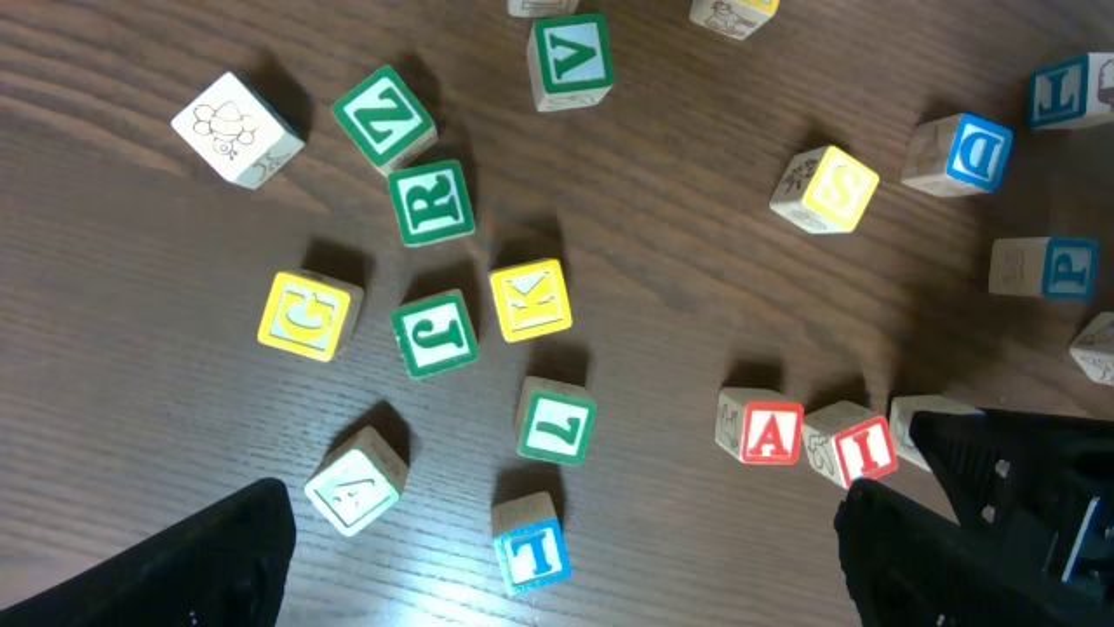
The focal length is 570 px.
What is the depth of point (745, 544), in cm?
30.1
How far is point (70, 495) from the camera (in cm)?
24.7
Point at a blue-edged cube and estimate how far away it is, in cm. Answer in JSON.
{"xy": [531, 554], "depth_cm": 25.1}
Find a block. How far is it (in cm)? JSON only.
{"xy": [230, 124], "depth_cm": 21.3}
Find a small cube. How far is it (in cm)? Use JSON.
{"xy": [357, 481], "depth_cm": 23.6}
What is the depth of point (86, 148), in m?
0.234
